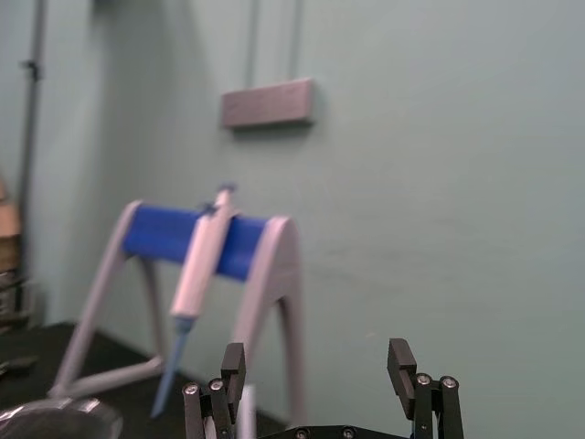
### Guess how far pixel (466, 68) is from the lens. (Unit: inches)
Depth: 24.9 in.

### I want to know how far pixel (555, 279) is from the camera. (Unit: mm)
It's 554 mm away.

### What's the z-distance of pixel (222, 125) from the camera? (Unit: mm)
That's 910 mm.

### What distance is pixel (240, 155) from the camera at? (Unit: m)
I'd estimate 0.915 m.

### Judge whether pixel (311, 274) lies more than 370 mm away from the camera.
Yes.

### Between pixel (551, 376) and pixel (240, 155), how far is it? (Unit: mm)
roughly 765 mm

